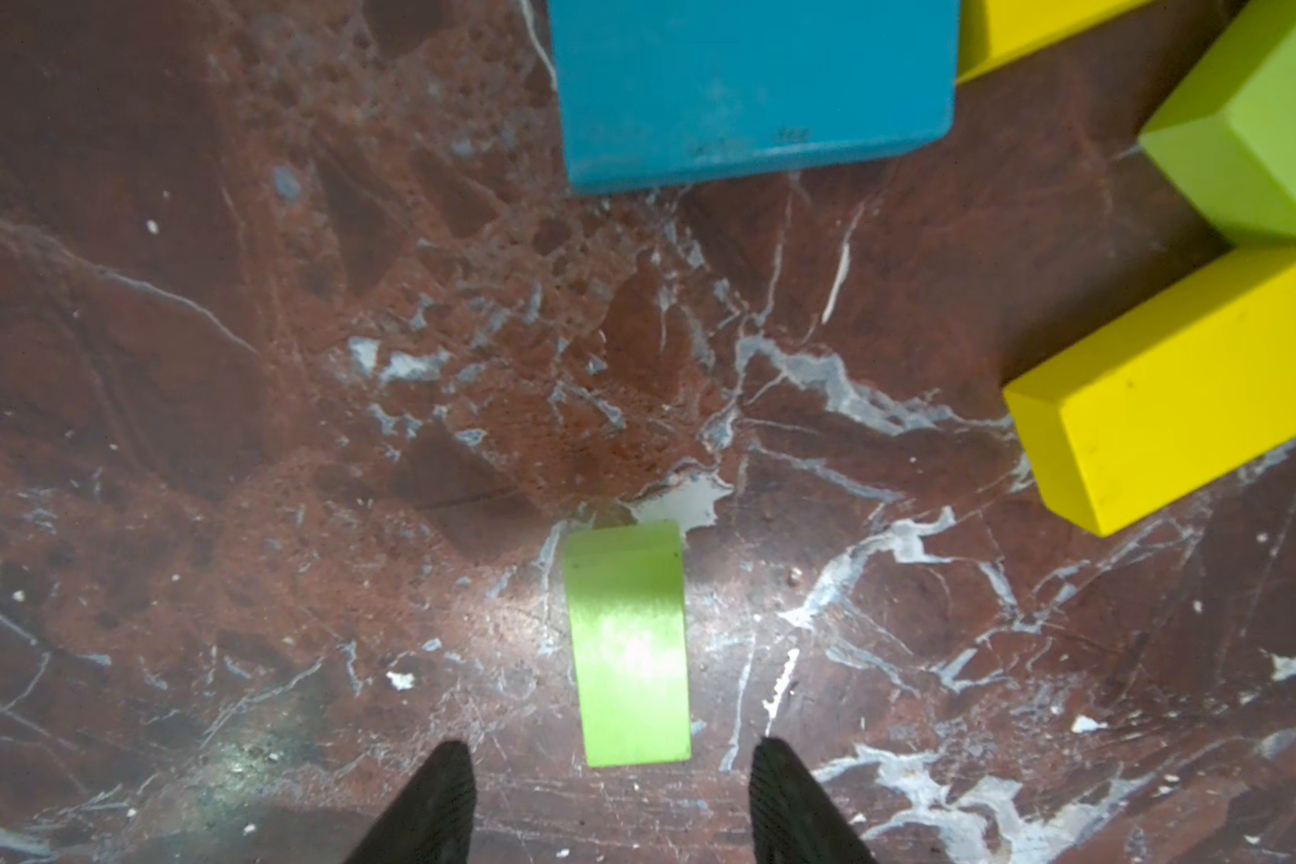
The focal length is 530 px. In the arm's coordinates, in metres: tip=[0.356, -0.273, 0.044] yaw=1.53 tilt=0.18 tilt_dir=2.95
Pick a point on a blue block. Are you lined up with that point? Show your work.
Blue block: pixel (701, 89)
Going straight down, the gripper lands at: (610, 689)
Error right in the picture ≈ 0.015 m
Error up in the picture ≈ 0.104 m
Picture right, in the arm's axes = (cos(yaw), sin(yaw)) = (cos(1.53), sin(1.53)) = (0.041, 0.999)
Picture up, in the arm's axes = (-sin(yaw), cos(yaw)) = (-0.999, 0.041)
Move = error right × picture right + error up × picture up = 0.015 × (0.041, 0.999) + 0.104 × (-0.999, 0.041) = (-0.103, 0.019) m
New position = tip + move = (0.356, -0.273) + (-0.103, 0.019) = (0.253, -0.254) m
Distance to move = √((-0.103)² + 0.019²) = 0.105 m
Lined up (within 0.02 m)? 0.105 ≥ 0.02, so no
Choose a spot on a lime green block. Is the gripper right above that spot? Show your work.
Lime green block: pixel (623, 566)
Going straight down, the gripper lands at: (610, 689)
Error right in the picture ≈ 0.003 m
Error up in the picture ≈ 0.027 m
Picture right, in the arm's axes = (cos(yaw), sin(yaw)) = (cos(1.53), sin(1.53)) = (0.041, 0.999)
Picture up, in the arm's axes = (-sin(yaw), cos(yaw)) = (-0.999, 0.041)
Move = error right × picture right + error up × picture up = 0.003 × (0.041, 0.999) + 0.027 × (-0.999, 0.041) = (-0.027, 0.004) m
New position = tip + move = (0.356, -0.273) + (-0.027, 0.004) = (0.329, -0.269) m
Distance to move = √((-0.027)² + 0.004²) = 0.027 m
Lined up (within 0.02 m)? 0.027 ≥ 0.02, so no
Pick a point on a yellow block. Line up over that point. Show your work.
Yellow block: pixel (1235, 361)
Going straight down, the gripper lands at: (610, 689)
Error right in the picture ≈ 0.110 m
Error up in the picture ≈ 0.066 m
Picture right, in the arm's axes = (cos(yaw), sin(yaw)) = (cos(1.53), sin(1.53)) = (0.041, 0.999)
Picture up, in the arm's axes = (-sin(yaw), cos(yaw)) = (-0.999, 0.041)
Move = error right × picture right + error up × picture up = 0.110 × (0.041, 0.999) + 0.066 × (-0.999, 0.041) = (-0.061, 0.113) m
New position = tip + move = (0.356, -0.273) + (-0.061, 0.113) = (0.295, -0.160) m
Distance to move = √((-0.061)² + 0.113²) = 0.128 m
Lined up to begin with (within 0.02 m)? 0.128 ≥ 0.02, so no
